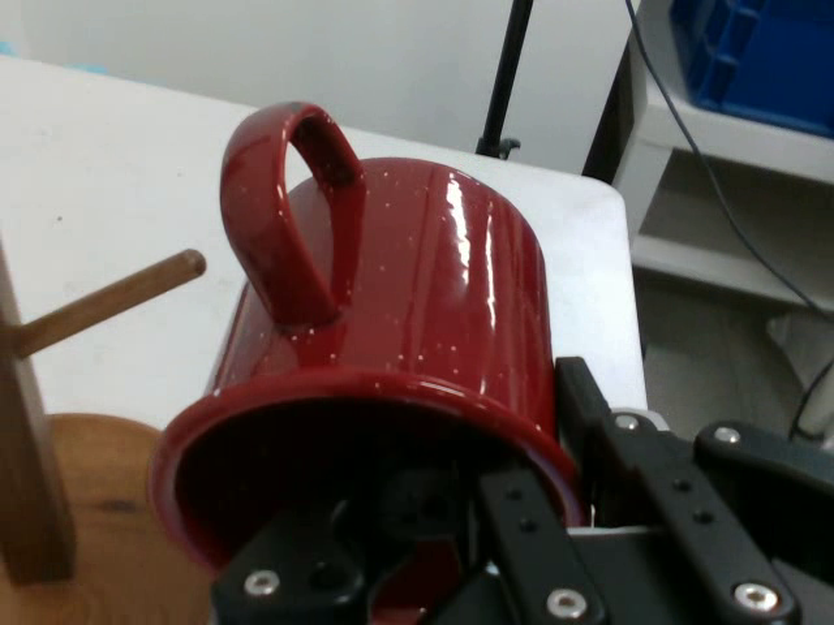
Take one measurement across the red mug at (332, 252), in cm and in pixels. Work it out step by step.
True span ≈ 7.5 cm
Opposite edges: (314, 105), (360, 464)
Apparent span = √((360 - 314)² + (464 - 105)²) = 362 px
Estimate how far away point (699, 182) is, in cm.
150.6
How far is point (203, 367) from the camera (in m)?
0.437
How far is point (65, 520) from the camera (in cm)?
30.6
